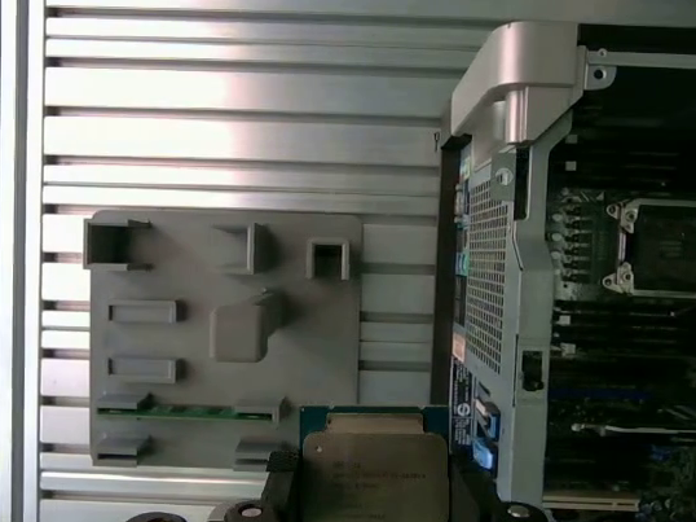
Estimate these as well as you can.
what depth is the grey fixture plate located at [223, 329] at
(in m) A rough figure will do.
The grey fixture plate located at [223, 329] has a depth from the camera of 0.27 meters.
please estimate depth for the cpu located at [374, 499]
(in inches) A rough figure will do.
The cpu located at [374, 499] sits 6 inches from the camera.
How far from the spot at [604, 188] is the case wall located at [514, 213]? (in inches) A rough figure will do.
The straight-line distance between the case wall located at [514, 213] and the spot at [604, 188] is 7 inches.
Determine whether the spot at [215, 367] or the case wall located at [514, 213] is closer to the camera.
Of the spot at [215, 367] and the case wall located at [514, 213], the shallower in depth is the case wall located at [514, 213].
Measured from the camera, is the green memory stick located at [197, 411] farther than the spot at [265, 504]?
yes
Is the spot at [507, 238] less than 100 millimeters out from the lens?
no
